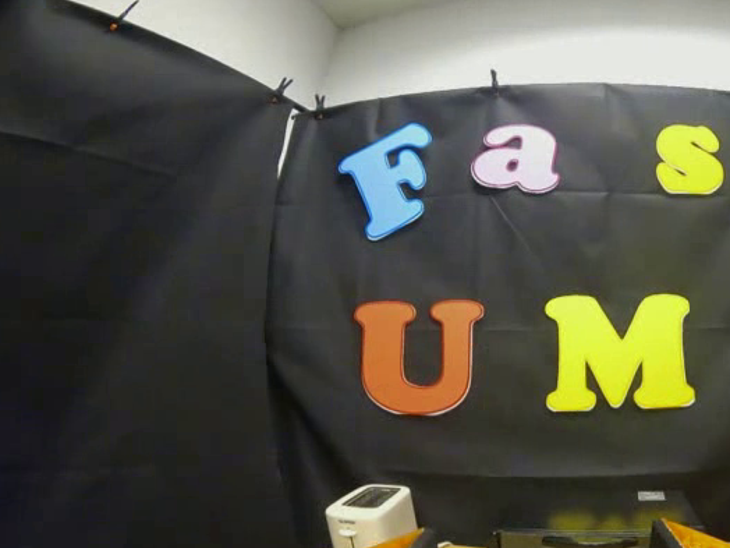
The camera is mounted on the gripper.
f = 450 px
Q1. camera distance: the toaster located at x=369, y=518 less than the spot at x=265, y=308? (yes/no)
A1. yes

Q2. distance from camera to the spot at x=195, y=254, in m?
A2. 0.991 m

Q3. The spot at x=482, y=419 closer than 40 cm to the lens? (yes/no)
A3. no

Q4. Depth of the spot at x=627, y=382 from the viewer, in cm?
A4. 76.8 cm

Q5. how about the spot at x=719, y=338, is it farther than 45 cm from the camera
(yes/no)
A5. yes

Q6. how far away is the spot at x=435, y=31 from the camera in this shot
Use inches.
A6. 61.7 in

